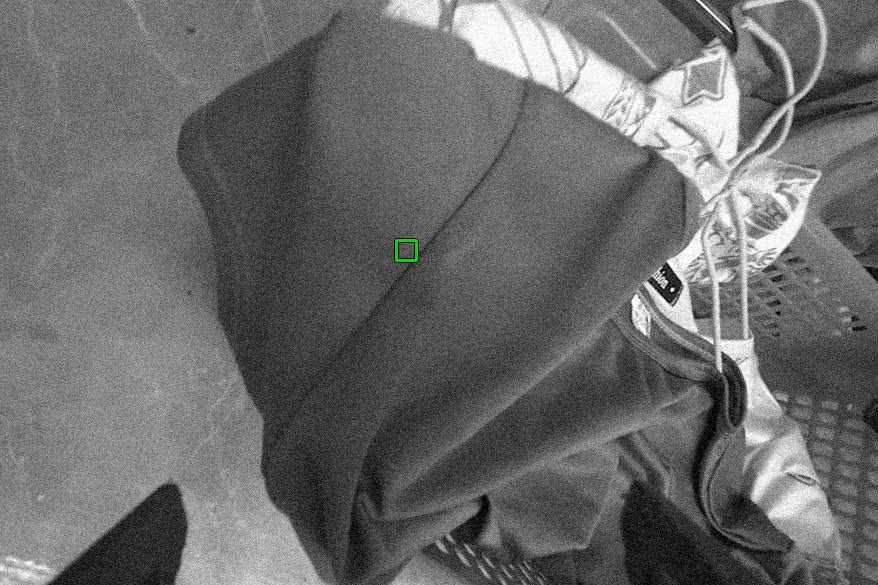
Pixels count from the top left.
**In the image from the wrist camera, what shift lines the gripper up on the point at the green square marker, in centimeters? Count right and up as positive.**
-0.1, +3.0

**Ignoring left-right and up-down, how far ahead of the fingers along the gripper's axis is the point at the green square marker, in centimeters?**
5.6

